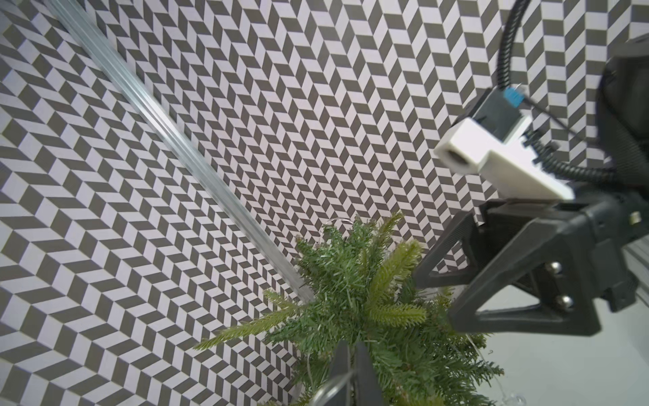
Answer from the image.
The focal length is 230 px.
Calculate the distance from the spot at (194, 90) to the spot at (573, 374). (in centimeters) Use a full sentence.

distance from the spot at (194, 90) to the spot at (573, 374) is roughly 81.0 cm

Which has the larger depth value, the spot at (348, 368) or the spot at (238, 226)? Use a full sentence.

Between the spot at (348, 368) and the spot at (238, 226), the greater distance from the camera belongs to the spot at (238, 226).

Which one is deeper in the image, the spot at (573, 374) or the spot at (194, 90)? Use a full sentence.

Looking at the spot at (194, 90) and the spot at (573, 374), the one further back is the spot at (194, 90).

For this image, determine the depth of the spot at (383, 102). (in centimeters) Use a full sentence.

The image puts the spot at (383, 102) at a depth of 42.9 cm.

